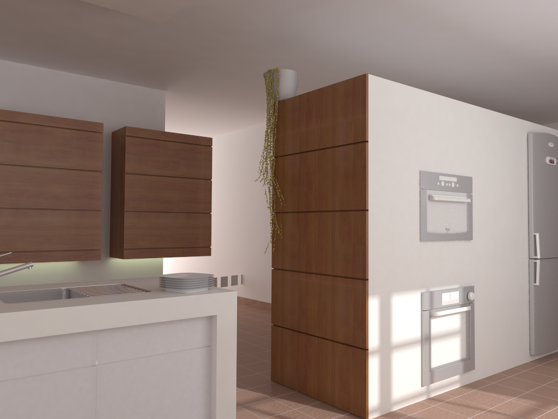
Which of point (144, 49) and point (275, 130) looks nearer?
point (275, 130)

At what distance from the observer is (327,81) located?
4.66m

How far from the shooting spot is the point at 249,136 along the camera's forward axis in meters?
6.79

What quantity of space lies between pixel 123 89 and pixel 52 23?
4.59 ft

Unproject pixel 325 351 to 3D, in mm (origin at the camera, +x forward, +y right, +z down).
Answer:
(3030, 292, 890)

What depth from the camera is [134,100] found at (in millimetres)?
4806

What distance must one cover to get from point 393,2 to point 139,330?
7.94 ft

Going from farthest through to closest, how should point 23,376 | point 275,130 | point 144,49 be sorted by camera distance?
point 144,49
point 275,130
point 23,376

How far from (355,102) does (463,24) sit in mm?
1119

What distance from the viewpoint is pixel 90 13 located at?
319 cm

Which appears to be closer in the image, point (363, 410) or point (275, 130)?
point (363, 410)

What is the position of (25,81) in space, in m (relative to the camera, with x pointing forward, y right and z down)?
(4.21, -2.20, -1.12)

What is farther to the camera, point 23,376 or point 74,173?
point 74,173

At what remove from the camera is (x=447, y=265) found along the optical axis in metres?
3.29

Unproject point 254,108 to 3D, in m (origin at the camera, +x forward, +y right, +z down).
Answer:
(5.73, -0.29, -1.20)

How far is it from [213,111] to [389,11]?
3141 millimetres

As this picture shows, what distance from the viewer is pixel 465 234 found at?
3419 mm

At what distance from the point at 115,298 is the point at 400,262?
1721 mm

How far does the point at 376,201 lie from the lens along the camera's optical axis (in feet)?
9.37

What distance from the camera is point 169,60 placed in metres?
4.09

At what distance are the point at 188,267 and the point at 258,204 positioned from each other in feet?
7.28

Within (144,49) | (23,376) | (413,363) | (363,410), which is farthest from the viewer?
(144,49)

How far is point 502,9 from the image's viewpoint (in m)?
3.09
